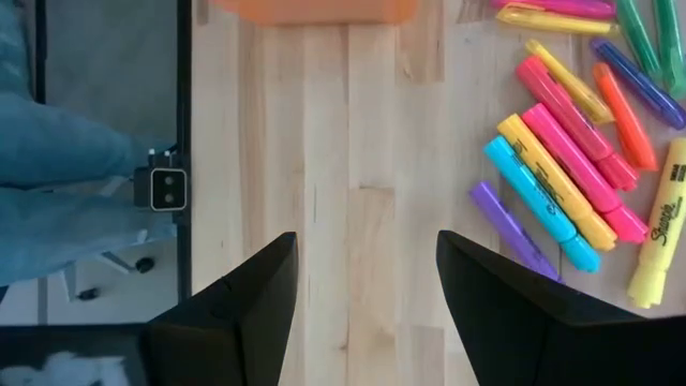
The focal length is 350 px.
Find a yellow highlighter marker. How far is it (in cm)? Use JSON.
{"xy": [584, 97], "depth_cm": 25.8}
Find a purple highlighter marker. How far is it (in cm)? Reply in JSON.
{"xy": [508, 226], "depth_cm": 27.1}
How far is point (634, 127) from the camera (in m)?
0.248
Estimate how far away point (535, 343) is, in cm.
6.4
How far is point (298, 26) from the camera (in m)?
0.348
